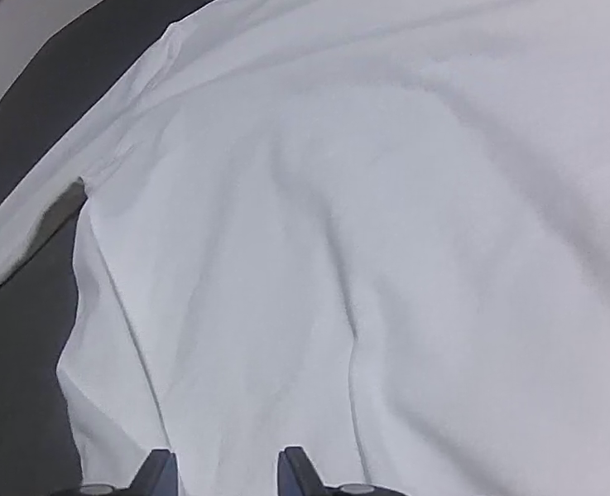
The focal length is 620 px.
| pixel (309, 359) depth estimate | 241 mm |
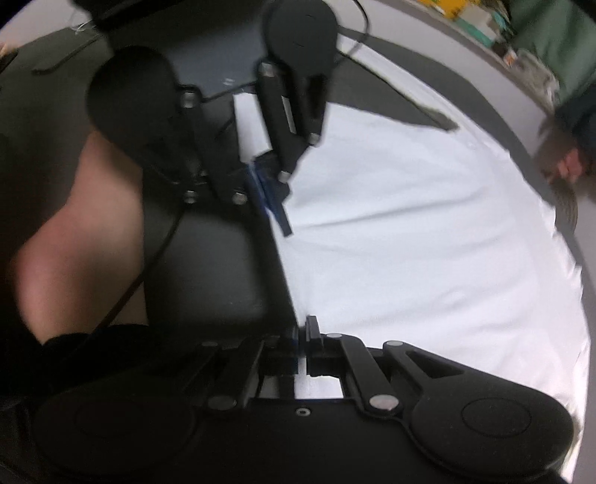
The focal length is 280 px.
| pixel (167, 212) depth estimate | 169 mm |
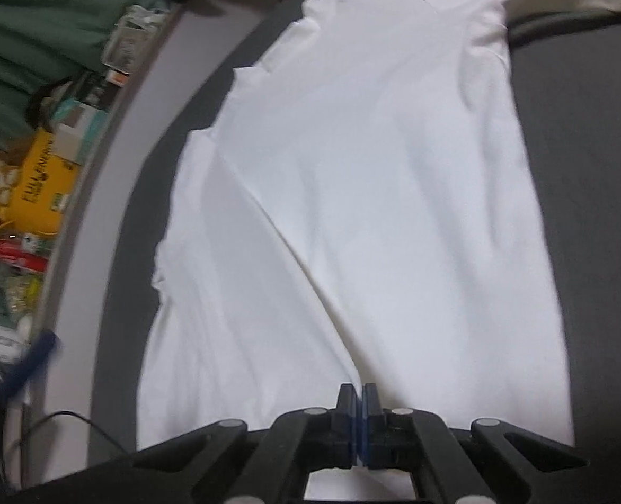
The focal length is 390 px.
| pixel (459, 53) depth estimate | 211 mm |
